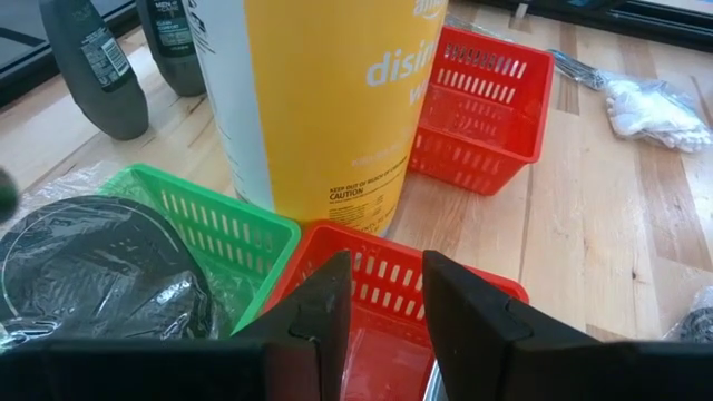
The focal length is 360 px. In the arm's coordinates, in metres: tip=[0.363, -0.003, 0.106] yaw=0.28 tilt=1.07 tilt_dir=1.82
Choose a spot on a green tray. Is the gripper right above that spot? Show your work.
Green tray: pixel (241, 240)
Spot straight below the gripper: (366, 379)
Error right in the image ≈ -0.076 m
Error up in the image ≈ 0.068 m
Image right, in the arm's axes = (cos(yaw), sin(yaw)) = (cos(0.28), sin(0.28)) = (0.961, 0.276)
Image up, in the arm's axes = (-sin(yaw), cos(yaw)) = (-0.276, 0.961)
Move = error right × image right + error up × image up = -0.076 × (0.961, 0.276) + 0.068 × (-0.276, 0.961) = (-0.092, 0.044) m
New position = tip + move = (0.363, -0.003) + (-0.092, 0.044) = (0.271, 0.041) m
Distance to move = √((-0.092)² + 0.044²) = 0.102 m
Lined up (within 0.02 m)? 0.102 ≥ 0.02, so no
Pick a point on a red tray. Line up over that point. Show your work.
Red tray: pixel (390, 357)
Spot straight below the gripper: (366, 379)
Error right in the image ≈ 0.014 m
Error up in the image ≈ 0.012 m
Image right, in the arm's axes = (cos(yaw), sin(yaw)) = (cos(0.28), sin(0.28)) = (0.961, 0.276)
Image up, in the arm's axes = (-sin(yaw), cos(yaw)) = (-0.276, 0.961)
Move = error right × image right + error up × image up = 0.014 × (0.961, 0.276) + 0.012 × (-0.276, 0.961) = (0.010, 0.015) m
New position = tip + move = (0.363, -0.003) + (0.010, 0.015) = (0.373, 0.012) m
Distance to move = √(0.010² + 0.015²) = 0.018 m
Lined up before moving (within 0.02 m)? 0.018 < 0.02, so yes
